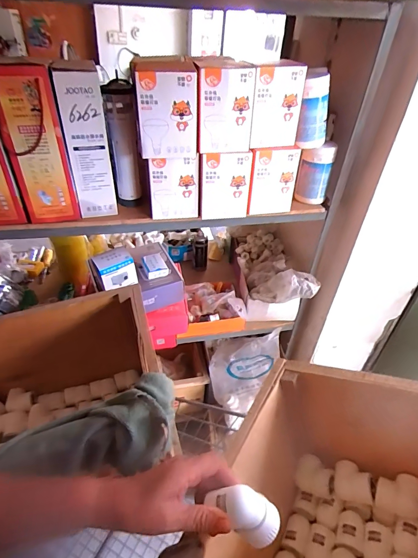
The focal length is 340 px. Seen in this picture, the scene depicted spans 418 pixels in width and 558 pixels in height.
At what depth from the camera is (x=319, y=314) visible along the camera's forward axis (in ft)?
4.217

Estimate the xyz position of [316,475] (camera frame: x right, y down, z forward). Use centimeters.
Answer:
(16.8, 30.7, 53.1)

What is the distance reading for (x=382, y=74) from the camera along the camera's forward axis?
77.8 cm

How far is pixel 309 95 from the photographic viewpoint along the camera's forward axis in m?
0.799

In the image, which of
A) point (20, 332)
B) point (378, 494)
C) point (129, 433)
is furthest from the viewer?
point (20, 332)

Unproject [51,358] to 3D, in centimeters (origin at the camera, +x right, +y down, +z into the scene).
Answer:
(-34.3, 17.2, 74.0)

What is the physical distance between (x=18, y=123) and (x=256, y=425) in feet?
2.478

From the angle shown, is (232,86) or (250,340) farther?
(250,340)

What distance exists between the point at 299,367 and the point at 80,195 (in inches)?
26.05

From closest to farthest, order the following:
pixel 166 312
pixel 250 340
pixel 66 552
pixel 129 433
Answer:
pixel 129 433 < pixel 66 552 < pixel 166 312 < pixel 250 340

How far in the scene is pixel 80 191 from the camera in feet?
2.762

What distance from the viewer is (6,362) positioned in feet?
2.337

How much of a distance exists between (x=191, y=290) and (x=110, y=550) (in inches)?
31.54

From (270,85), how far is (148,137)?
0.291 meters

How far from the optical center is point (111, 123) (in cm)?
79.0

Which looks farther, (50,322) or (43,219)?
(43,219)

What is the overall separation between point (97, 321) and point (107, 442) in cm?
31.6

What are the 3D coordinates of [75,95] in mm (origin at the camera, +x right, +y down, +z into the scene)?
(-281, -386, 714)

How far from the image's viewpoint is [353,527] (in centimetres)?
48.4

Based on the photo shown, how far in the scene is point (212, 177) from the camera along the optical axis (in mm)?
829

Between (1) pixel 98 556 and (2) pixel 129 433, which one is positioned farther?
(1) pixel 98 556

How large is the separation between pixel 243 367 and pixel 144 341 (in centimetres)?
77.7

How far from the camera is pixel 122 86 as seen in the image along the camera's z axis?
0.763 metres
